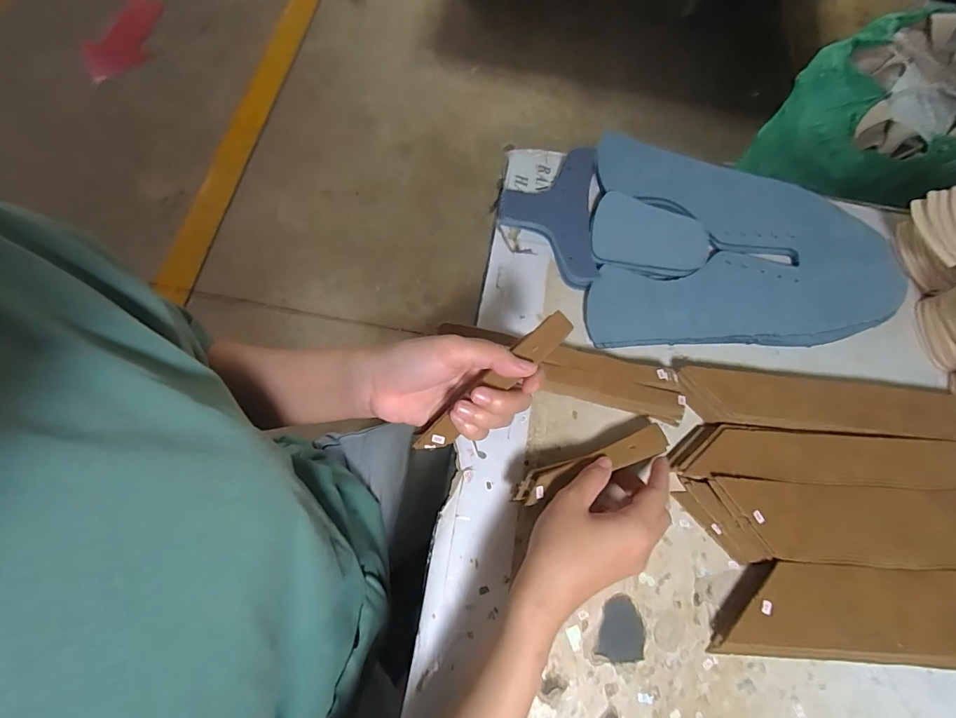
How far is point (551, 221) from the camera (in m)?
0.417
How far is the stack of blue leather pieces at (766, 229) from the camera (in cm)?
41.8
